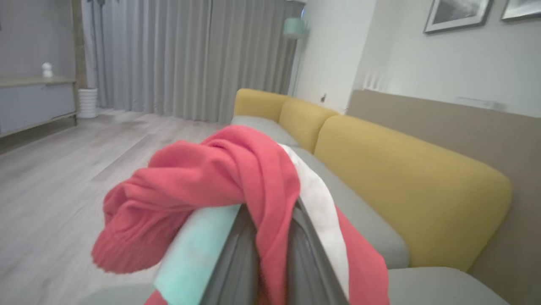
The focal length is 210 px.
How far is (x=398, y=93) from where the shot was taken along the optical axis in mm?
1657

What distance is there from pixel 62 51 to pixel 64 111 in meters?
0.904

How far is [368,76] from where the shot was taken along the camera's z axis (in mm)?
1766

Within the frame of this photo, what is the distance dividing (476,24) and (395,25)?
685mm

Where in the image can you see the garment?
[211,178]

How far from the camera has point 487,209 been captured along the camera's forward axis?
2.274 feet

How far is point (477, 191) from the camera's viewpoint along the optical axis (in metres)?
0.669

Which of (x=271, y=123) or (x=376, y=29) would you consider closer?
(x=376, y=29)

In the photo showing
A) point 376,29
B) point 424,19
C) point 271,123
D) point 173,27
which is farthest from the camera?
point 173,27

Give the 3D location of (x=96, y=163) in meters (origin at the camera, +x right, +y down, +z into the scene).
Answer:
(-1.346, 0.013, 1.554)

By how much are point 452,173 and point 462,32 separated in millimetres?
1114

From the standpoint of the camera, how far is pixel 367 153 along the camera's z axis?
112.6 cm

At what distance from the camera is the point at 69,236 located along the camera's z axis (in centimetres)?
91.7

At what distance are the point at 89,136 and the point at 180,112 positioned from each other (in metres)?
1.528

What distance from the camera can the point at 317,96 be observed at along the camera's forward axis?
249.9 cm

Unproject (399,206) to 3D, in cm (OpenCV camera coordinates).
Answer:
(56.0, 19.7, 88.5)

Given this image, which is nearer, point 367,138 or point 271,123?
point 367,138

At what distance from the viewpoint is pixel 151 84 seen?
10.461 feet
